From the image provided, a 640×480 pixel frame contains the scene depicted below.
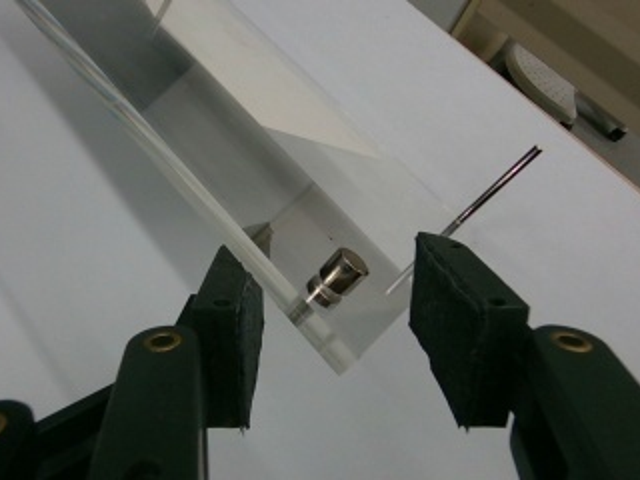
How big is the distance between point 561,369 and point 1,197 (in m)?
0.235

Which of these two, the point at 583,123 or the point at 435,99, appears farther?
the point at 583,123

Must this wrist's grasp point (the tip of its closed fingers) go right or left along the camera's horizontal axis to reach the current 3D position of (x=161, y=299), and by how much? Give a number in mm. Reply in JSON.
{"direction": "left", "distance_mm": 78}

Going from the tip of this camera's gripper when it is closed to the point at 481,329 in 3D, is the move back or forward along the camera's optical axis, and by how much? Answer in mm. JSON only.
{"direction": "back", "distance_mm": 39}

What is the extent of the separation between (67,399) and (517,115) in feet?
1.377

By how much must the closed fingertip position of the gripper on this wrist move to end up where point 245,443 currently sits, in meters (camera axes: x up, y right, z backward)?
(-0.078, -0.035, -0.065)

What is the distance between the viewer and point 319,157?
0.289m

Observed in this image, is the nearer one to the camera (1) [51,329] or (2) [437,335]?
(2) [437,335]

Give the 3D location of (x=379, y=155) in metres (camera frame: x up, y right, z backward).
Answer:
(0.060, 0.042, -0.312)

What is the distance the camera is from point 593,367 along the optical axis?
64mm

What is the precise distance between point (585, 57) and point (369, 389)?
1.387 meters

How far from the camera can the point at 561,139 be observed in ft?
1.370

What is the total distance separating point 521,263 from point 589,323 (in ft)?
0.182

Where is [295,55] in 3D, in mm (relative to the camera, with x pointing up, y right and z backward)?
(149, -20, -348)

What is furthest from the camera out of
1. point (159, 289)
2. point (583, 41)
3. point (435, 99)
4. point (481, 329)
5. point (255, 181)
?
point (583, 41)

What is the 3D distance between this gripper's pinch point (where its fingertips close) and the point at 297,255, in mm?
126

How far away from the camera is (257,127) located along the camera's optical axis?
28.3cm

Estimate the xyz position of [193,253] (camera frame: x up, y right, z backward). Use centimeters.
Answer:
(-0.7, -6.4, -21.7)

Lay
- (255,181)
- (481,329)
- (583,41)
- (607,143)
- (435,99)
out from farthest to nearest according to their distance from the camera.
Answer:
(607,143), (583,41), (435,99), (255,181), (481,329)

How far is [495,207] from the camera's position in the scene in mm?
323

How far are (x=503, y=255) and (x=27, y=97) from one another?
0.307 m

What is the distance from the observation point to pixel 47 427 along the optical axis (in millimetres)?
60

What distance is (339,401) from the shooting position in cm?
20.1

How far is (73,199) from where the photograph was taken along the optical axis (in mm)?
212

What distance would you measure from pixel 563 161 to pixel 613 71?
108.1 cm

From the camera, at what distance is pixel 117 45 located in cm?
27.9

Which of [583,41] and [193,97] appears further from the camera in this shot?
[583,41]
